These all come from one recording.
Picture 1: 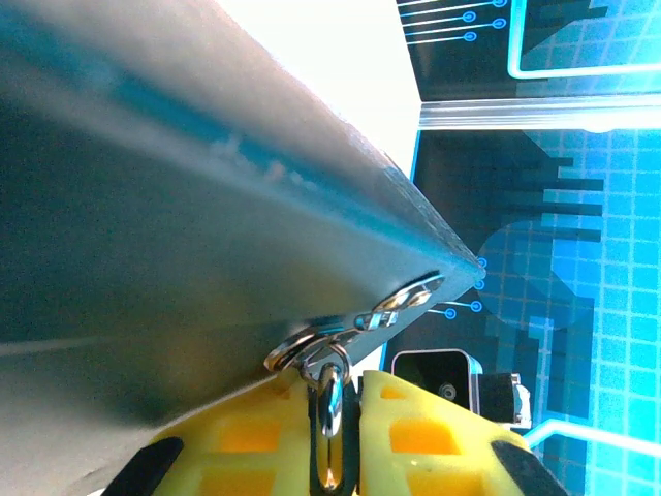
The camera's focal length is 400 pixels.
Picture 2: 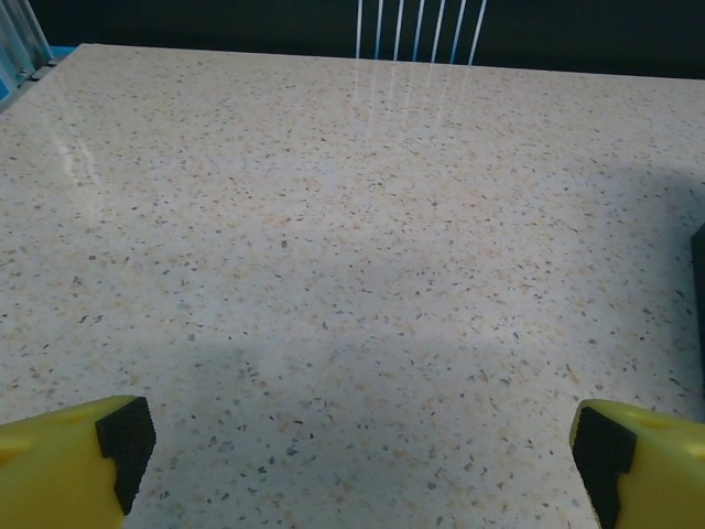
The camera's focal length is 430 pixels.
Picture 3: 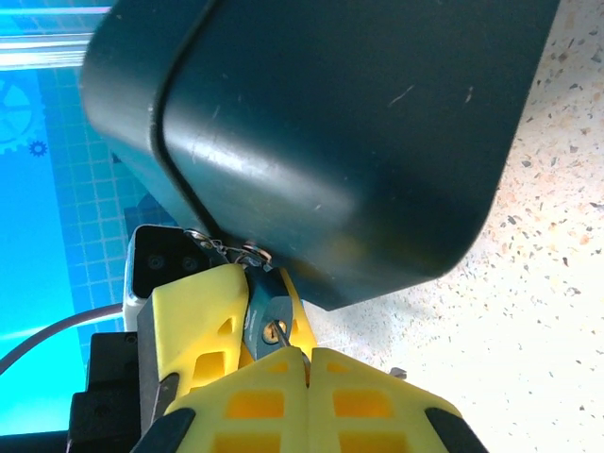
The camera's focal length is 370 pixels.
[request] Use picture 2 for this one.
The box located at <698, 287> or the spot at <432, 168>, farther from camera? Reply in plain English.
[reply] The spot at <432, 168> is deeper.
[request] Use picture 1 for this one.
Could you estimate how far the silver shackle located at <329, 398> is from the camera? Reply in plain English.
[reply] The camera is 0.067 metres from the silver shackle located at <329, 398>.
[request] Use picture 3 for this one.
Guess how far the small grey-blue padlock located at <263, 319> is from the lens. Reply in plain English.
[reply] Depth: 0.111 metres.
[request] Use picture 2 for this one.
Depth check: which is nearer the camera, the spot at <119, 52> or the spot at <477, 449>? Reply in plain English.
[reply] The spot at <477, 449>, I think.
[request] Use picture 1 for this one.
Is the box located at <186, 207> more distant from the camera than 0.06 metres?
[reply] No.
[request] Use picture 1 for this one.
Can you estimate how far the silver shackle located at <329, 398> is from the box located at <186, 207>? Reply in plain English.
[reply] It's about 0.043 metres.
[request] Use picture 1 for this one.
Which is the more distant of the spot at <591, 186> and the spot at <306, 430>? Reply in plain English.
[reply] The spot at <591, 186> sits farther back.
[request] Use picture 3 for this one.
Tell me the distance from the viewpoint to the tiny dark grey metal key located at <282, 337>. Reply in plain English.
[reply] 0.115 metres from the camera.
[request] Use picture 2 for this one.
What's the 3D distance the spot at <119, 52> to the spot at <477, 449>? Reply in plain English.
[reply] 0.434 metres
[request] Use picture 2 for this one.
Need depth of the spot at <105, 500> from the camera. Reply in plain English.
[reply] It's 0.079 metres away.
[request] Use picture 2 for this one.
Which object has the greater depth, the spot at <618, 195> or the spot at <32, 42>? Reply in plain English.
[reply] Looks like the spot at <32, 42>.
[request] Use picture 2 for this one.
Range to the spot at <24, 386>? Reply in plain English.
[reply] Roughly 0.173 metres from the viewpoint.
